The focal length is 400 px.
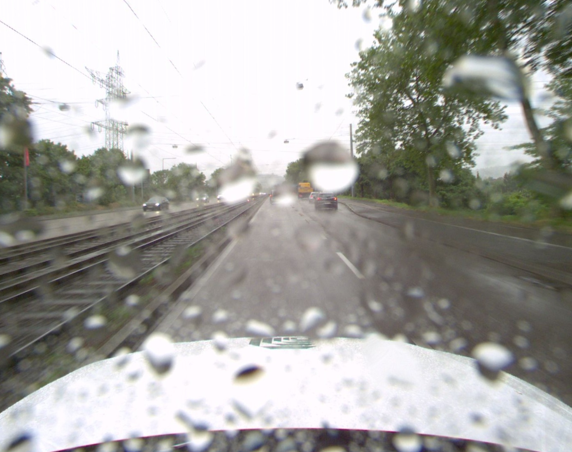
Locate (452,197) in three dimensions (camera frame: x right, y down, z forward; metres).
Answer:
(17.26, -3.03, 41.86)

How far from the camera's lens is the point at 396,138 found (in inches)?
940

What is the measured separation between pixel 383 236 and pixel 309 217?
12.2 m

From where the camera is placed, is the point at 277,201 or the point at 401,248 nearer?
the point at 401,248

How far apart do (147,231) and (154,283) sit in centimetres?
1353

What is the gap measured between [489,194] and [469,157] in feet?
117

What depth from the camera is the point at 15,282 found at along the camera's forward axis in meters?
8.39

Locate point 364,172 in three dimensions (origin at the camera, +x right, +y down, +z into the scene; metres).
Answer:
(8.87, -6.06, 45.13)

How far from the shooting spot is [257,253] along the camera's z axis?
10572 millimetres

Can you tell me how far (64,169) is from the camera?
4656 cm

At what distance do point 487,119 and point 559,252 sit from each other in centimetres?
1618

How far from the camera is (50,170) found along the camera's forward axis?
45.3 m

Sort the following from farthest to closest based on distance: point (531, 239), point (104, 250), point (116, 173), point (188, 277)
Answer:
1. point (116, 173)
2. point (104, 250)
3. point (531, 239)
4. point (188, 277)

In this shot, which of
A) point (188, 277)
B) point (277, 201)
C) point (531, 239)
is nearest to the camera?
point (188, 277)

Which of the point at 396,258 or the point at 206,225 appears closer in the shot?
the point at 396,258

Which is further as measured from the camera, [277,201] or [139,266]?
[277,201]

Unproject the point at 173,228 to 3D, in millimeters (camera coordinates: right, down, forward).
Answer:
(-5923, 100, 20851)

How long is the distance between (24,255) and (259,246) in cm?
716

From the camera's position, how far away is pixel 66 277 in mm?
8545

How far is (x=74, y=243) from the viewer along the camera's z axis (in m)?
15.1

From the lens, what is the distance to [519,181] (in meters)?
36.6

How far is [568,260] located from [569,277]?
1484 mm

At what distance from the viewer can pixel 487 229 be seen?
1348 cm
